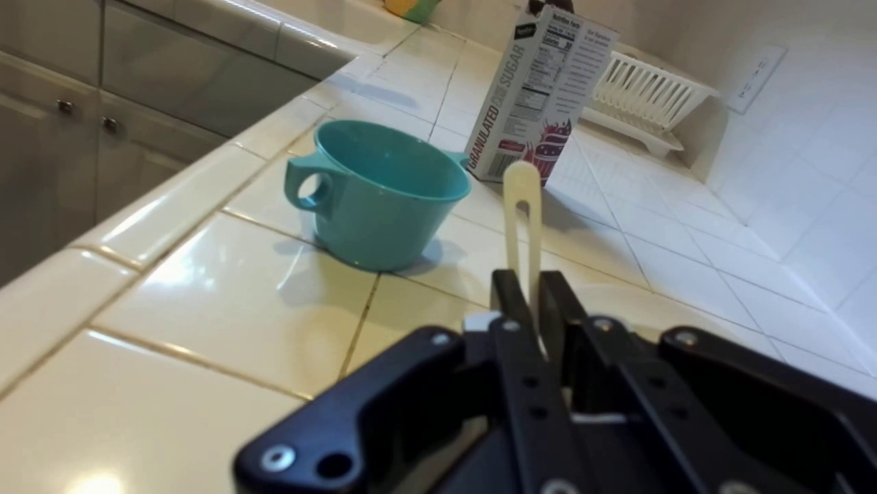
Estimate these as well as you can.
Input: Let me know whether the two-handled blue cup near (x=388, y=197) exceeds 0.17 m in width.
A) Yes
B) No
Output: B)
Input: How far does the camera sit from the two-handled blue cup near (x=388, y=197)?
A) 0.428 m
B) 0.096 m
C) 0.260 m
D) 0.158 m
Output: C)
